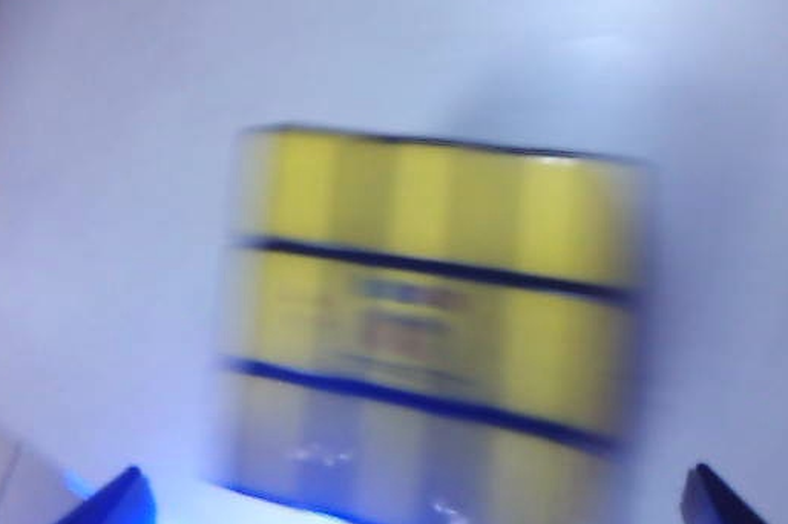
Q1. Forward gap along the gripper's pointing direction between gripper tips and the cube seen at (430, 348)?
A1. 1.4 cm

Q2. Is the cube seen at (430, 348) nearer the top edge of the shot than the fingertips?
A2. yes

